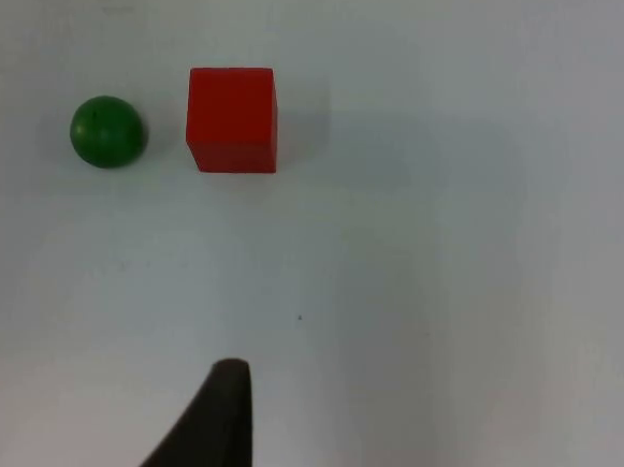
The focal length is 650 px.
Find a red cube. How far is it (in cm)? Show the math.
Location: (233, 110)
Edge pixels: (231, 68), (231, 172)
Apparent size = 172 - 68 = 104 px
Physical size ≈ 6.4 cm
Distance = focal length * physical size / apparent size = 650 * 6.4 / 104 = 40.0 cm
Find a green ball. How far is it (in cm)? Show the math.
Location: (106, 131)
Edge pixels: (92, 98), (120, 165)
Apparent size = sqrt((120 - 92)^2 + (165 - 98)^2) = 73 px
Physical size ≈ 4.3 cm
Distance = focal length * physical size / apparent size = 650 * 4.3 / 73 = 38.3 cm
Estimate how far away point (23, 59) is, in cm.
44.7
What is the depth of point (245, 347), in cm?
37.6
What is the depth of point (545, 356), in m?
0.366
